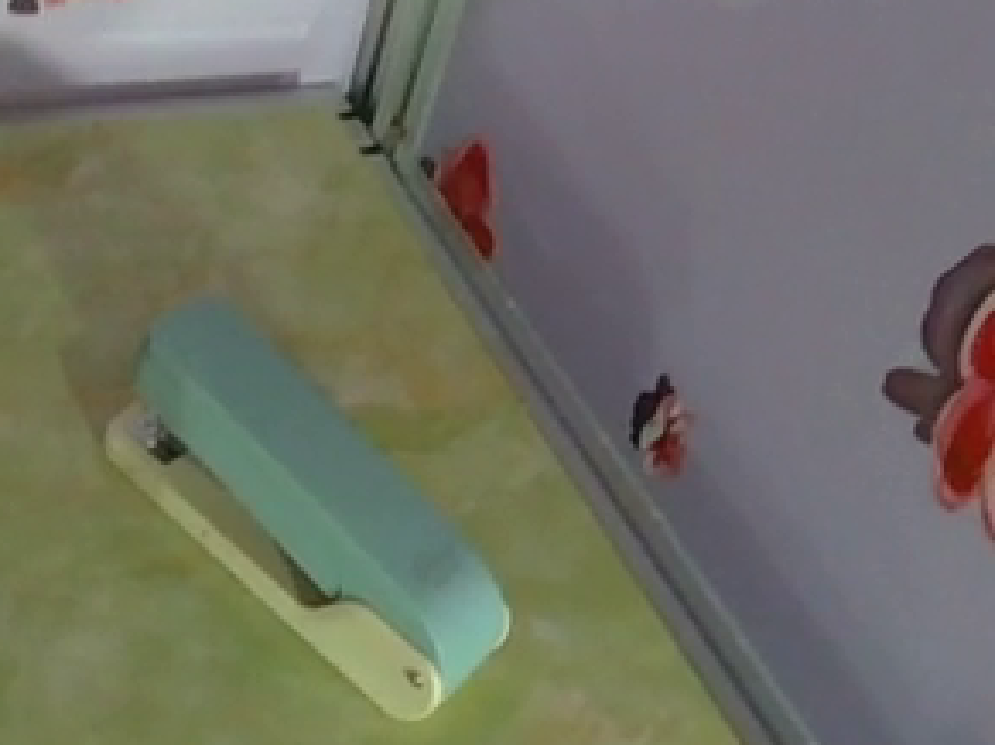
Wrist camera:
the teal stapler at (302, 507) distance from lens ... 0.41 metres
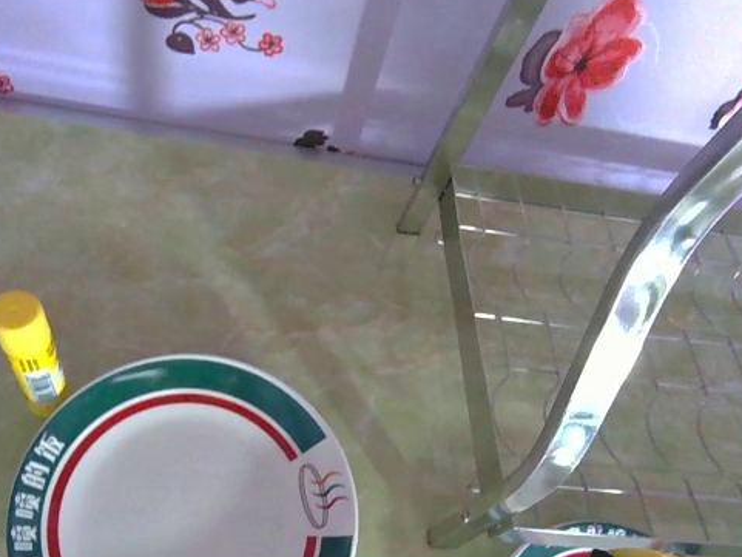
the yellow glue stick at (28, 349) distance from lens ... 0.32 metres
